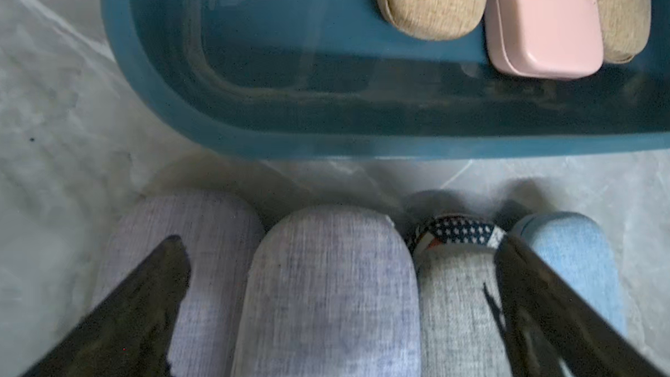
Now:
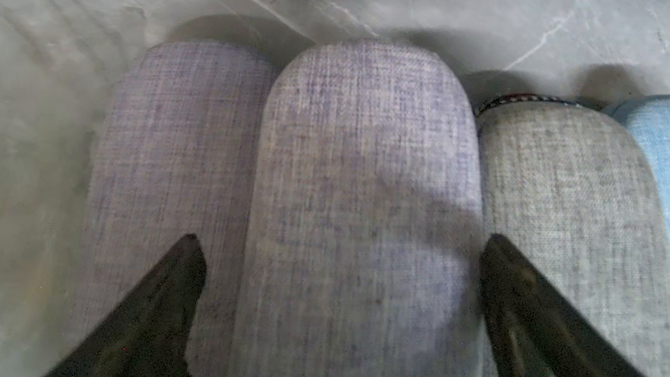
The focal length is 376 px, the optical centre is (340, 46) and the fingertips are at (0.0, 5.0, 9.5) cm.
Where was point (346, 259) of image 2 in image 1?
out of view
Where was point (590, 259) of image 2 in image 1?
out of view
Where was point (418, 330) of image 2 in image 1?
out of view
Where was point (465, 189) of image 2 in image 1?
[407, 341]
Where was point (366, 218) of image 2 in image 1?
out of view
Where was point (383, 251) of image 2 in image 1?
out of view
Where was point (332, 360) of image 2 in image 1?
out of view
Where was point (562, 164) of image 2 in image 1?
[477, 304]
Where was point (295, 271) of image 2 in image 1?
out of view
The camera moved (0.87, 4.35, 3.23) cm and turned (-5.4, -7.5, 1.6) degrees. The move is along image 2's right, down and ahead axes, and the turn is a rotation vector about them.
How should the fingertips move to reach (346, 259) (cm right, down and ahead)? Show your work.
Match in image 1: out of view, so can't triangulate
Depth ≈ 8.4 cm
Right of the camera ≈ 0.1 cm
Down from the camera ≈ 4.5 cm
From the fingertips = (right, down, depth) - fingertips = (0.1, 4.5, 8.4) - (0.0, 5.0, 9.5) = (0.1, -0.5, -1.1) cm
Between the fingers? maybe
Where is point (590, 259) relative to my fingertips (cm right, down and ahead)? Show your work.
Match in image 1: out of view, so can't triangulate
Depth ≈ 10.2 cm
Right of the camera ≈ 6.8 cm
Down from the camera ≈ 5.4 cm
From the fingertips = (right, down, depth) - fingertips = (6.8, 5.4, 10.2) - (0.0, 5.0, 9.5) = (6.8, 0.4, 0.7) cm
Between the fingers? no
